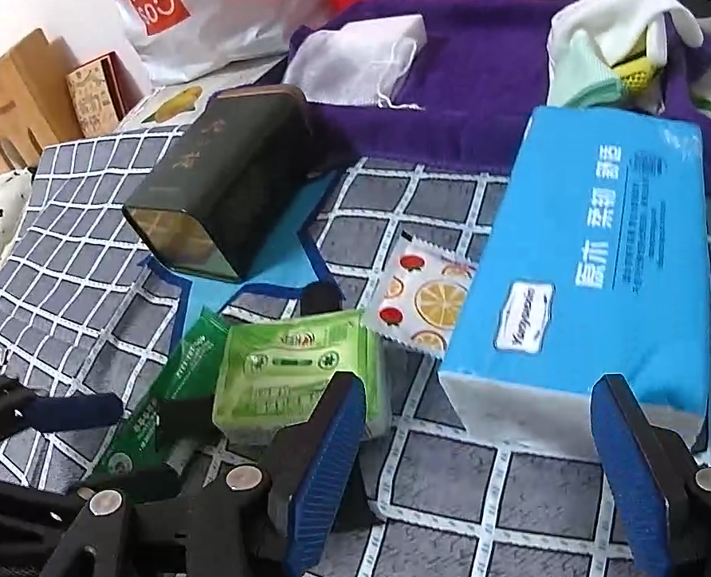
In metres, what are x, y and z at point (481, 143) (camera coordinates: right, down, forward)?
(0.071, -0.085, 0.269)

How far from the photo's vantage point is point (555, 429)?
0.153m

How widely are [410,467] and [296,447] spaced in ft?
0.360

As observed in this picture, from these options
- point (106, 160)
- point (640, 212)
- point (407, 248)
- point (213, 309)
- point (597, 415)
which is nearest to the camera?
point (597, 415)

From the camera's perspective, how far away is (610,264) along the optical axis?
150 mm

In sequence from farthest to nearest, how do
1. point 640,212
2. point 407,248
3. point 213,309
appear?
point 213,309
point 407,248
point 640,212

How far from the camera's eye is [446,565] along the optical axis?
6.42 inches

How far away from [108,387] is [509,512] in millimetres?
240

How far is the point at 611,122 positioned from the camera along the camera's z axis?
19.5cm

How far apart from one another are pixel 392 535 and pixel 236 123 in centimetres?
24.7

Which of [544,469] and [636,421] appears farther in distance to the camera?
[544,469]

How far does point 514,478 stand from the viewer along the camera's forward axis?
0.565ft

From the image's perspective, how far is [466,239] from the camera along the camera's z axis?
25.8 centimetres

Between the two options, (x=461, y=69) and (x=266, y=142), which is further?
(x=461, y=69)

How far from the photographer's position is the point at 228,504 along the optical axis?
7.7 centimetres

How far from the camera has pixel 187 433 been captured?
0.749 feet

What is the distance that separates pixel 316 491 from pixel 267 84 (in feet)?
1.247

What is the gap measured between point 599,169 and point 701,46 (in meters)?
0.194

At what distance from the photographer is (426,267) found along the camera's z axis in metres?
0.236

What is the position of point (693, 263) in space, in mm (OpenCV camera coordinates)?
(114, -7, 139)

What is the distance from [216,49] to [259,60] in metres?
0.056

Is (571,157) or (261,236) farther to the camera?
(261,236)

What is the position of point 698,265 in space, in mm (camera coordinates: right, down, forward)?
(116, -7, 138)
